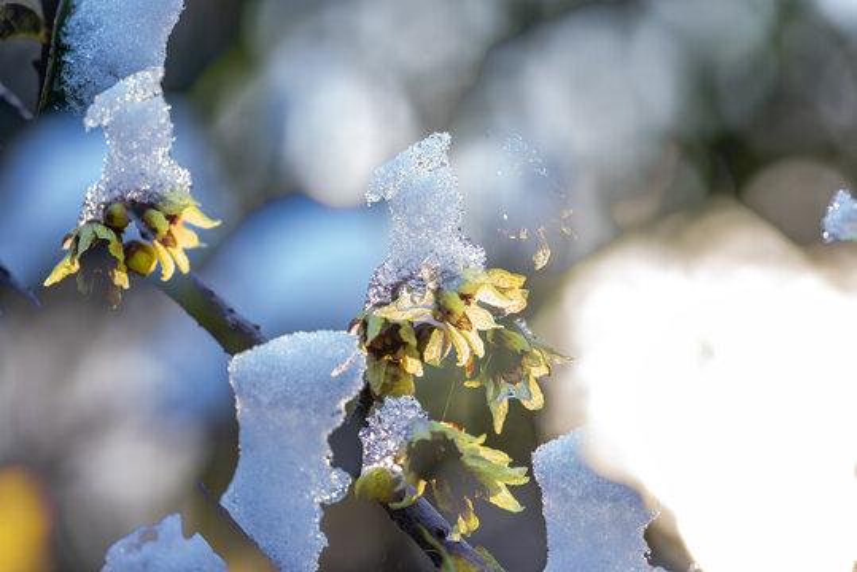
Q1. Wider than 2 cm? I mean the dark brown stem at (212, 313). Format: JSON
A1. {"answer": false}

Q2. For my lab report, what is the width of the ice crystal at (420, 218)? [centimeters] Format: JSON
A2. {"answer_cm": 1.9}

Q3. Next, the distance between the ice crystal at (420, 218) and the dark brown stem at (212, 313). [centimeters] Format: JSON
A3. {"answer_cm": 4.7}

